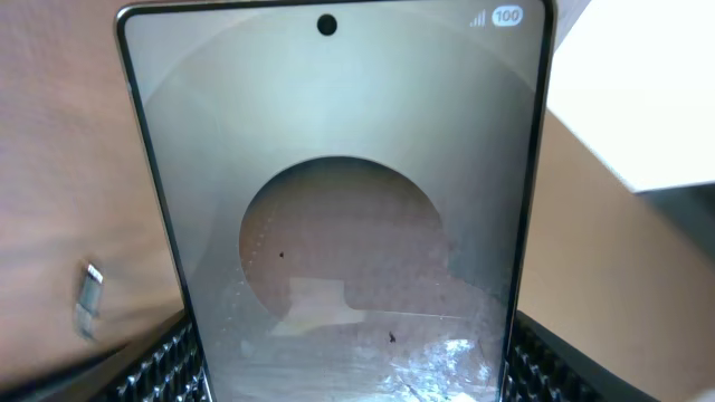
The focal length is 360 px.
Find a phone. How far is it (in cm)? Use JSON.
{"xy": [341, 115], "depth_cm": 6.8}
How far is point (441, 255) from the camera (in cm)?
7.8
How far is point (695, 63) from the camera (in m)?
0.489
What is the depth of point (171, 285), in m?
0.370
